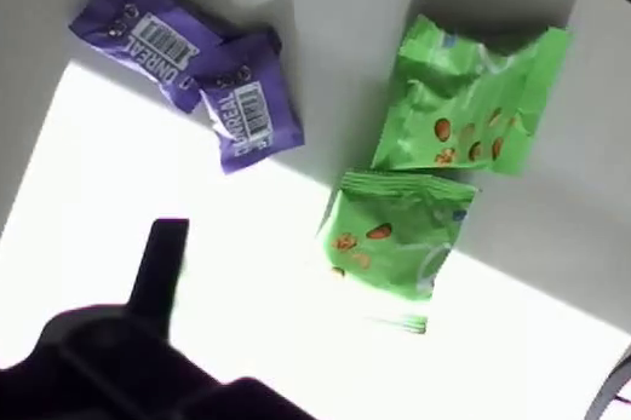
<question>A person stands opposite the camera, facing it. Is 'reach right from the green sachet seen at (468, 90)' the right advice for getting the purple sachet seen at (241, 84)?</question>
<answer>yes</answer>
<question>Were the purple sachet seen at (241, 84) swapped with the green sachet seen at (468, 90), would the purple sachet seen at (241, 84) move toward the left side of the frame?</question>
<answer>no</answer>
